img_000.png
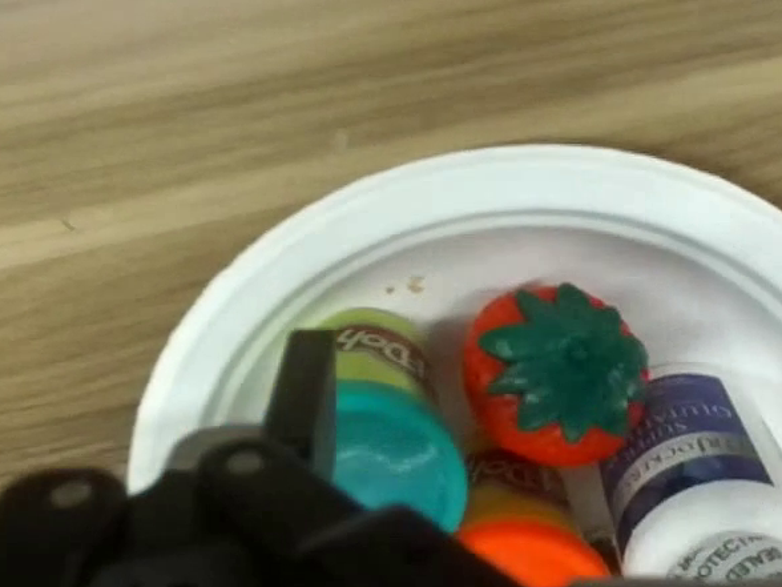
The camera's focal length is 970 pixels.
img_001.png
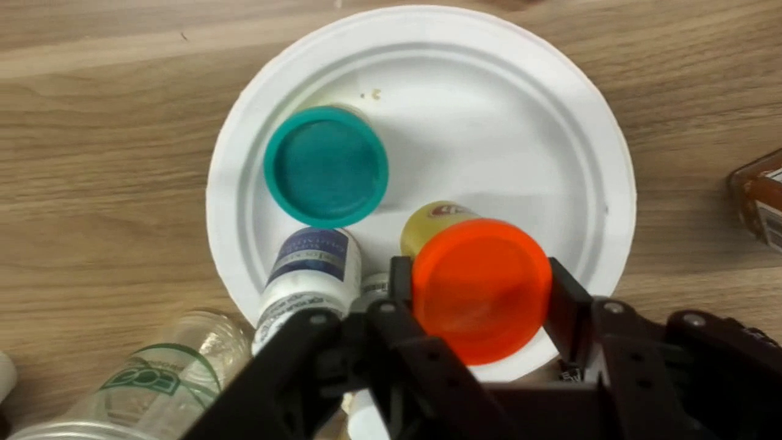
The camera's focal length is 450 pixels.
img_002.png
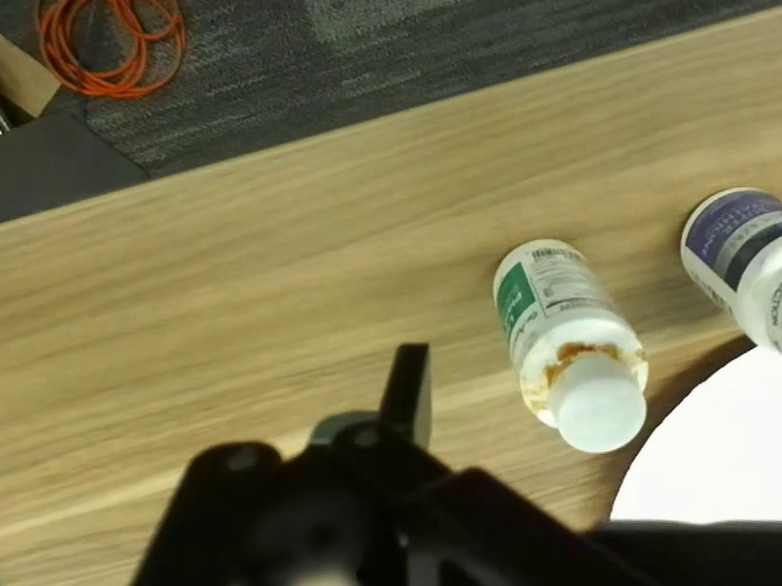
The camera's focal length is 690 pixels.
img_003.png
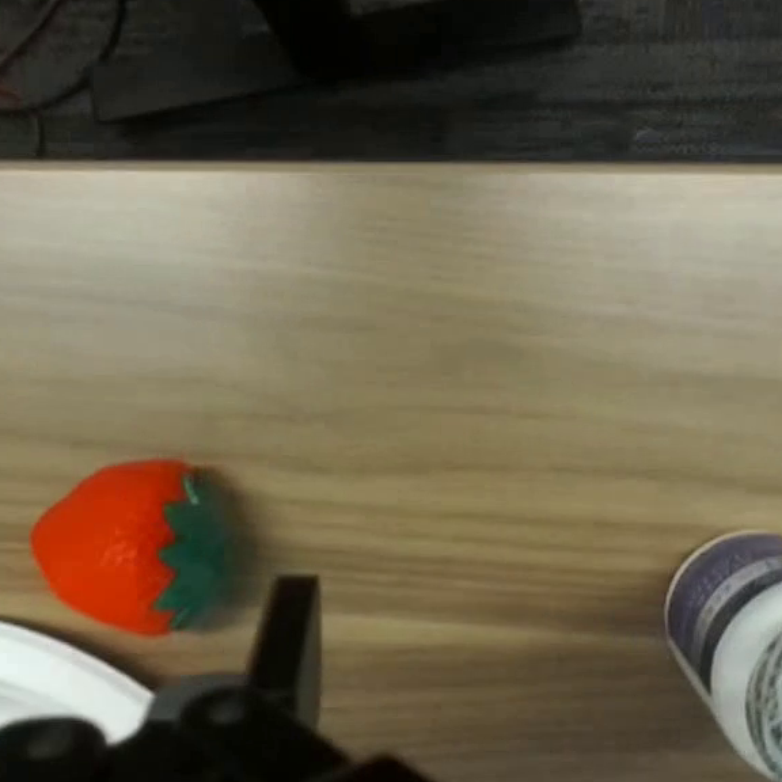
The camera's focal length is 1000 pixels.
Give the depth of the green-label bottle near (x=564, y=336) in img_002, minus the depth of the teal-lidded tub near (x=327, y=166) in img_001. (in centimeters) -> 2.9 cm
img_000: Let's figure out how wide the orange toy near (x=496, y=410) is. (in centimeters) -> about 4.4 cm
